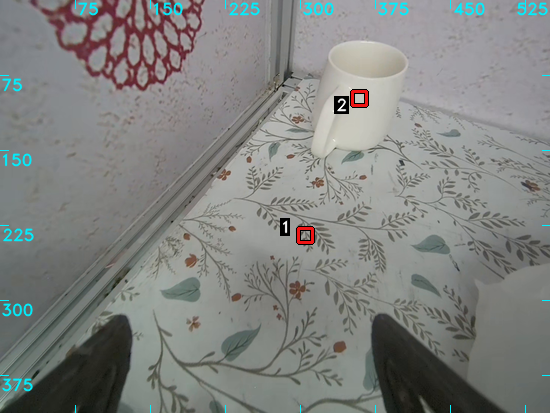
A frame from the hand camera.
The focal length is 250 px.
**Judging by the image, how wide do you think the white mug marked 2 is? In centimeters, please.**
About 8.5 centimetres, judging by the image.

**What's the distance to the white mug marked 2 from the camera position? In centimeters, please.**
24.8 centimetres.

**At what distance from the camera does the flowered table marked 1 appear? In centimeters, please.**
Approximately 23.9 centimetres.

